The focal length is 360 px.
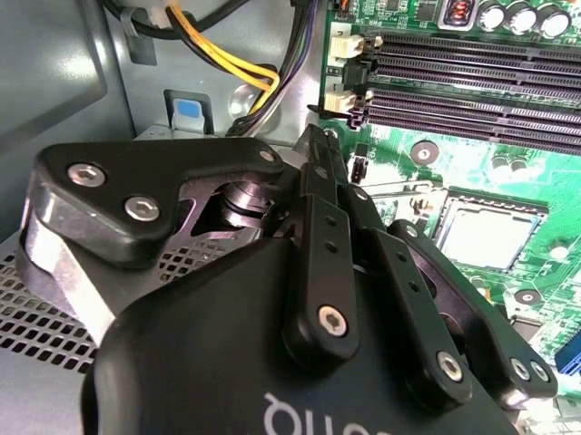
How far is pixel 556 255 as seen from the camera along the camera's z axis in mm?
172

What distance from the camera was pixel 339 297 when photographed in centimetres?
7.4

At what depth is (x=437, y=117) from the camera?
0.471 ft

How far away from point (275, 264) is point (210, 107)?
12.8 centimetres

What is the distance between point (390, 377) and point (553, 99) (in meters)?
0.125

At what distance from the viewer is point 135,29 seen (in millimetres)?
166

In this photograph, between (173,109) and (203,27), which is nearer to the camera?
(203,27)

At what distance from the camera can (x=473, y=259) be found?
0.183m

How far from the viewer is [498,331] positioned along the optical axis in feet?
0.317

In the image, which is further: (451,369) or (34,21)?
(34,21)

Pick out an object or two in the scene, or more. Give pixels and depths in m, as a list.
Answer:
- cpu (488, 238): 0.172 m

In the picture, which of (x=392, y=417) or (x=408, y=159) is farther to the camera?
(x=408, y=159)

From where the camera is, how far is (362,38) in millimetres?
126

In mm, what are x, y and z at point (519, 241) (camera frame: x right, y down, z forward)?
(110, 12, 170)

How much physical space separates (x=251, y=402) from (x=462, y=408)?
46mm

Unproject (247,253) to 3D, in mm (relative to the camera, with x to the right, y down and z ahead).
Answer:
(-9, 9, 83)

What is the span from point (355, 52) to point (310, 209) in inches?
2.58

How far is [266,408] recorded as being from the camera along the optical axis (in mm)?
55
